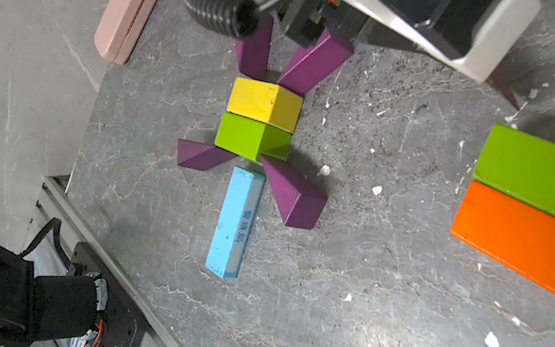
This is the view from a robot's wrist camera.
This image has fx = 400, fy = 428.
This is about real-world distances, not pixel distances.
distance pixel (4,268) to pixel (5,150): 0.34 metres
true distance pixel (138,0) to pixel (454,128): 0.49 metres
pixel (463,147) to pixel (103,318) dist: 0.43 metres
greater camera distance (pixel (463,147), pixel (4,268)): pixel (4,268)
depth of pixel (138,0): 0.58 metres
distance camera to pixel (5,150): 0.72 metres
range to pixel (177,114): 0.49 metres
